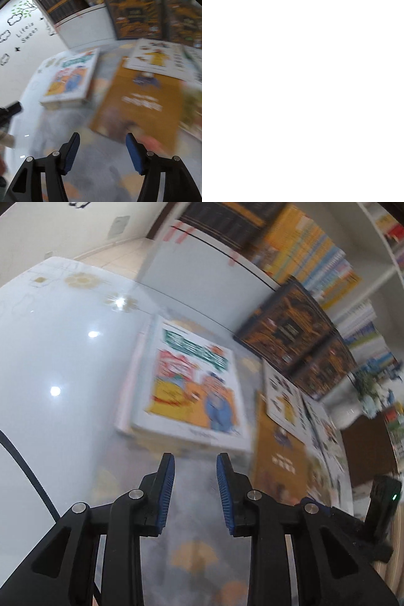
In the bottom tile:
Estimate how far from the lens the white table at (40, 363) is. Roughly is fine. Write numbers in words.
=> one hundred seventy-six millimetres
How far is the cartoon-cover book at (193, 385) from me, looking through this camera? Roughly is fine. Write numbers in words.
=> two hundred sixty-six millimetres
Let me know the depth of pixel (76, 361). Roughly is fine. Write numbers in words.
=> two hundred eleven millimetres
